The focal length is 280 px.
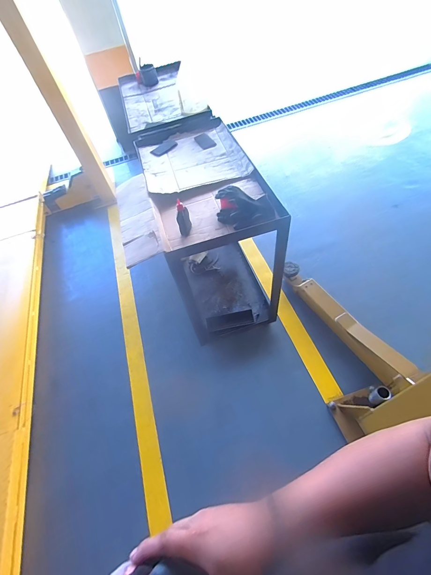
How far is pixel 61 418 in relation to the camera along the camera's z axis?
160.0 centimetres

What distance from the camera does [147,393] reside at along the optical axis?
1.549 metres

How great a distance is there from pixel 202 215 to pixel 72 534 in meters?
1.713

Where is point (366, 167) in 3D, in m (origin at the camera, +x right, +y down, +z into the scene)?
(1.192, -0.948, 2.217)

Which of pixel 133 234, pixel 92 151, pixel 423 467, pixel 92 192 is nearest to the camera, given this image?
pixel 423 467

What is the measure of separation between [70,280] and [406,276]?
2424 mm

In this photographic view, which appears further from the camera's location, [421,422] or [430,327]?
[430,327]

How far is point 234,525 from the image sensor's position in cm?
32.4

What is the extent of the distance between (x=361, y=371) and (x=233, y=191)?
108.9 centimetres

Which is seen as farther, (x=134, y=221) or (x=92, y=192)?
(x=92, y=192)

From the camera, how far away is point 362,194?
198.5cm

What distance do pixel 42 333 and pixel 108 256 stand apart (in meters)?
0.679

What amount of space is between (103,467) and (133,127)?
74.69 inches

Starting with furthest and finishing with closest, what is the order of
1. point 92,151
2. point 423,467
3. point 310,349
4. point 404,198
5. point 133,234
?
point 92,151
point 404,198
point 310,349
point 133,234
point 423,467

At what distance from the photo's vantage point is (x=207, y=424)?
1.482m

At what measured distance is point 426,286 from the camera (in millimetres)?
1954

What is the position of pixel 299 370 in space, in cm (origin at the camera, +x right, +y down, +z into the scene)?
(45.3, 44.6, 151.4)

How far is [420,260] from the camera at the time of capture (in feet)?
6.425

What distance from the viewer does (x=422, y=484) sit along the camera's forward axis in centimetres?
31.8

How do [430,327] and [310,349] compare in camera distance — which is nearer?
[310,349]

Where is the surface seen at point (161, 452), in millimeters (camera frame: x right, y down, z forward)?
(-268, 818, 1393)

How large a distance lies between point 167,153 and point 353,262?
1.642 metres

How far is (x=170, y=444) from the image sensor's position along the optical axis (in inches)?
55.76
